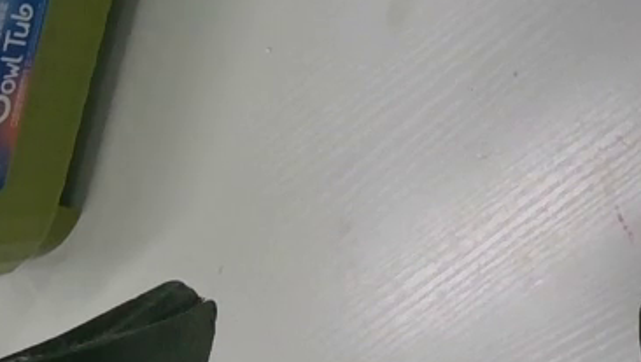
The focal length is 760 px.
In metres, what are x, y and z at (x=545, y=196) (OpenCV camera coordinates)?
(0.097, 0.007, 0.314)

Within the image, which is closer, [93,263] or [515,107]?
[515,107]

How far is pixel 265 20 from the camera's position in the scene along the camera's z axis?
1.278 ft

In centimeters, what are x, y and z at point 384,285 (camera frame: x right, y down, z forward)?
(3.1, 4.9, 35.4)

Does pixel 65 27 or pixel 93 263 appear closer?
pixel 65 27

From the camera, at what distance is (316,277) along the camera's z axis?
373mm

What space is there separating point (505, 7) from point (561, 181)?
0.080 m

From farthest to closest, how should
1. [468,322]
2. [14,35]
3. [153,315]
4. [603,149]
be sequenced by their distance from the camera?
[14,35]
[468,322]
[603,149]
[153,315]

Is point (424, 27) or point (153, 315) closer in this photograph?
point (153, 315)

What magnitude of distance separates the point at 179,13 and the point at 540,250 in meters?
0.229

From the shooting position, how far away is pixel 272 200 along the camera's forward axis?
38.6cm

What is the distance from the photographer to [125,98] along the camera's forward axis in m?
0.436

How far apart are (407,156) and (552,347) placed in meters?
0.108

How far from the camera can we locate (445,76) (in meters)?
0.339

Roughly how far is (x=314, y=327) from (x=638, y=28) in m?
0.204

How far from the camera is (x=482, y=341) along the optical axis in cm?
32.8

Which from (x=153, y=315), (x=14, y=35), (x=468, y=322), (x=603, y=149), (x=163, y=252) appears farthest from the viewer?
(x=163, y=252)

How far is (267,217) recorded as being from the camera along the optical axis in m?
0.388

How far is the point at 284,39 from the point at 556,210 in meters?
0.160

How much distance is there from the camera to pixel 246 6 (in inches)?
15.56

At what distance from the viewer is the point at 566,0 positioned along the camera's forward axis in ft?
1.019

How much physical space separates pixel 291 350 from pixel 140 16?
0.649ft

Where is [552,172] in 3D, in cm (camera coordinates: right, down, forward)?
(9.9, -0.4, 31.3)
